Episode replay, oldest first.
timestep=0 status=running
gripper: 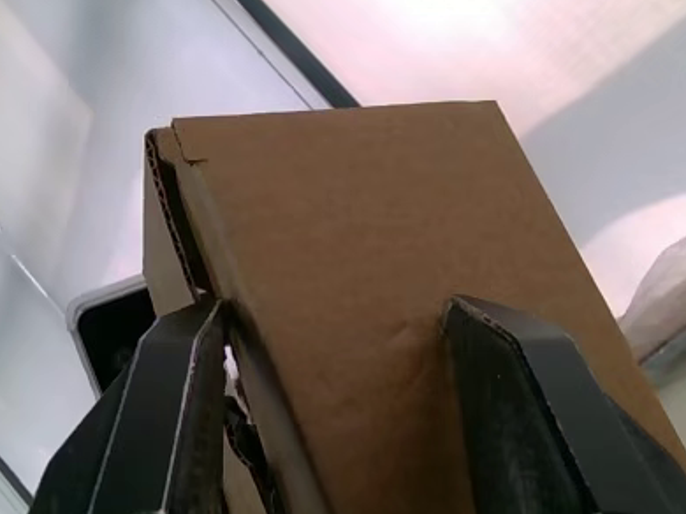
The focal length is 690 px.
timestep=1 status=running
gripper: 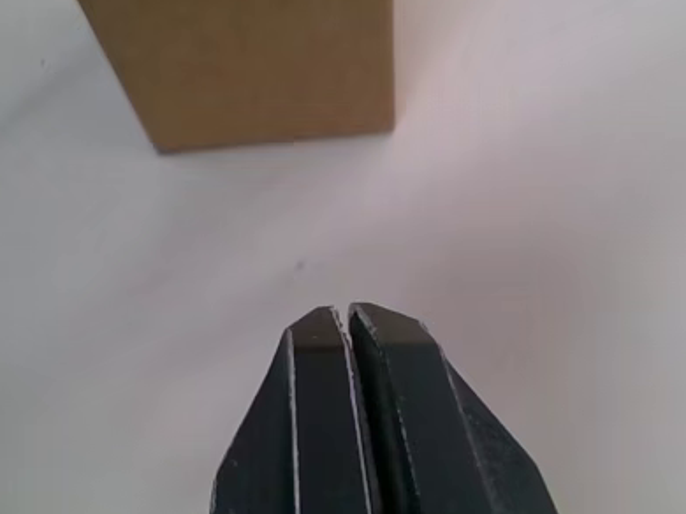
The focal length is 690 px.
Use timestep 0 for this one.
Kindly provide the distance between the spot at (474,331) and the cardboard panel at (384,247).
About 0.9 inches.

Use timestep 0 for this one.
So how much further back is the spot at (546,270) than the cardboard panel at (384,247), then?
Something like 0.8 inches.

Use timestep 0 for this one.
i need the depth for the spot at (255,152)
4.2 inches.

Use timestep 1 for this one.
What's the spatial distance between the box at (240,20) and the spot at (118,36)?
About 1.1 inches apart.

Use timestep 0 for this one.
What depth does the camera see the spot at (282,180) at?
Approximately 4.2 inches.

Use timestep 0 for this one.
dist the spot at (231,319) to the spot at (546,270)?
Roughly 2.4 inches in a straight line.

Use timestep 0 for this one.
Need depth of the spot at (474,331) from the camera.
About 3.5 inches from the camera.

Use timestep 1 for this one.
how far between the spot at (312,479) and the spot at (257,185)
Best guess: 4.8 inches.

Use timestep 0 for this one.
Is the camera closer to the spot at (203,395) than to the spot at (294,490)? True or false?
true

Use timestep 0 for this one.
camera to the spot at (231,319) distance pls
Roughly 3.9 inches.

